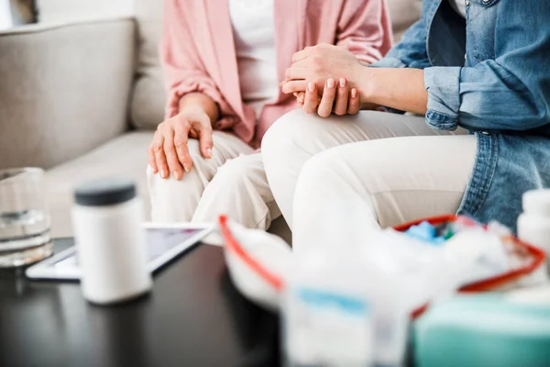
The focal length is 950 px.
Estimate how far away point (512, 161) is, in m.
1.017
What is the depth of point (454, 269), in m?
0.757
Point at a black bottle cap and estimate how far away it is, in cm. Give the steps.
Pixel: (104, 193)
Opposite edges: (74, 196), (135, 189)
Size in pixels = √((135 - 74)² + (196 - 189)²) = 61 px
Physical size ≈ 5.1 cm
Distance from the camera = focal length × physical size / size in pixels = 950 × 5.1 / 61 = 79.4 cm
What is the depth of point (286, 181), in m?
1.111
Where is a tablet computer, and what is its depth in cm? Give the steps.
Pixel: (156, 245)
Opposite edges: (27, 274), (213, 227)
Size in pixels = √((213 - 27)² + (274 - 227)²) = 192 px
Physical size ≈ 19.2 cm
Distance from the camera = focal length × physical size / size in pixels = 950 × 19.2 / 192 = 95.0 cm
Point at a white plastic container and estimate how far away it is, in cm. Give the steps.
Pixel: (111, 241)
Opposite edges: (104, 181), (117, 302)
Size in pixels = √((117 - 104)² + (302 - 181)²) = 122 px
Physical size ≈ 10.5 cm
Distance from the camera = focal length × physical size / size in pixels = 950 × 10.5 / 122 = 81.8 cm
